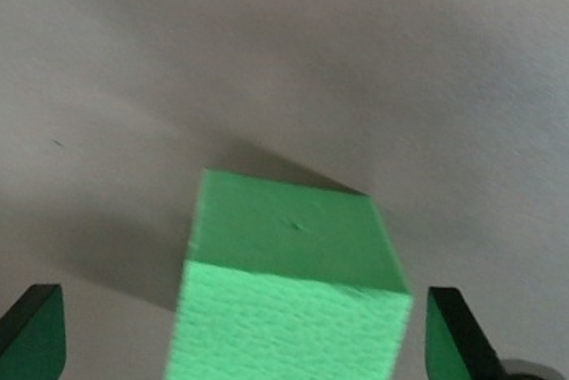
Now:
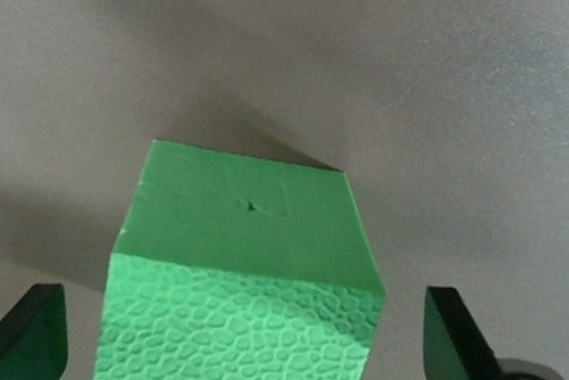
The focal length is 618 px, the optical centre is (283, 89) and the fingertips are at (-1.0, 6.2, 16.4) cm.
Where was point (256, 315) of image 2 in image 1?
[303, 313]
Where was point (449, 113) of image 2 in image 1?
[460, 144]
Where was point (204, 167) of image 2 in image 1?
[251, 193]
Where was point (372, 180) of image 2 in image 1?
[395, 203]
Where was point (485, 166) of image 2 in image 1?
[494, 190]
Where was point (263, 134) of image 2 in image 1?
[299, 164]
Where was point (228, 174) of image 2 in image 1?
[272, 198]
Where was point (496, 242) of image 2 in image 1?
[506, 258]
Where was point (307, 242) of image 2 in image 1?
[343, 254]
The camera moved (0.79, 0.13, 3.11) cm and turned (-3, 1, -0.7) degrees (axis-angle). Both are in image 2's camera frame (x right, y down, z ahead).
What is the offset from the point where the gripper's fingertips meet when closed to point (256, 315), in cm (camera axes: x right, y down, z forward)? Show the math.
In image 1: (303, 313)
Lens distortion: small
Corrected for the turn = (303, 313) rotated by (3, -1, 0.7) degrees = (289, 277)
Shift in y = 277 - 315 = -38 px
Pixels from centre = 277 - 89 = 188 px
Depth = (focal length * move down - pixels from centre * move ahead) / shift = (618 * 0.13 - 188 * 3.11) / (-38) = (80.34 - 584.68) / (-38) = -504.34 / (-38) = 13.3 cm
Right of the camera = (x - centre x) * depth / focal length = (256 - 283) * 13.3 / 618 = -0.6 cm
Down from the camera = (y - centre y) * depth / focal length = (315 - 89) * 13.3 / 618 = 4.9 cm
Offset = (right, down, depth) - fingertips = (-0.6, 4.9, 13.3) - (-1.0, 6.2, 16.4) = (0.4, -1.3, -3.1) cm
Between the fingers? maybe
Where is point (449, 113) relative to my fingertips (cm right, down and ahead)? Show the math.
In image 1: (460, 144)
Lens distortion: small
Corrected for the turn = (460, 144) rotated by (3, -1, 0.7) degrees = (447, 113)
Shift in x = 447 - 449 = -2 px, too small to triangulate
Depth by eye ~ 19.0 cm
Right of the camera = (x - centre x) * depth / focal length = (449 - 283) * 19.0 / 618 = 5.1 cm
Down from the camera = (y - centre y) * depth / focal length = (113 - 89) * 19.0 / 618 = 0.7 cm
Offset = (right, down, depth) - fingertips = (5.1, 0.7, 19.0) - (-1.0, 6.2, 16.4) = (6.1, -5.5, 2.6) cm
Between the fingers? no
